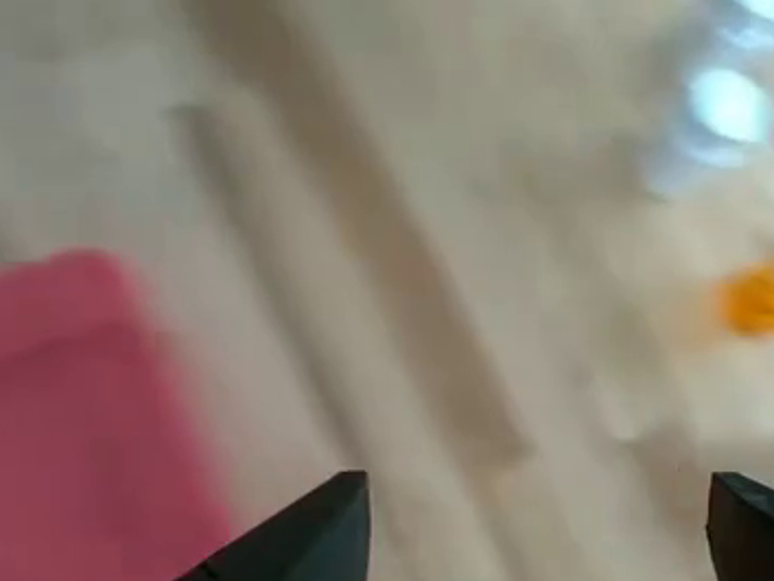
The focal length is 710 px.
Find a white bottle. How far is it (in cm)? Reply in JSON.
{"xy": [720, 116], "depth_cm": 33.9}
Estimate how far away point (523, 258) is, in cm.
38.0
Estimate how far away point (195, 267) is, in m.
0.34
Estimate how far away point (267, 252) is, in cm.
34.7
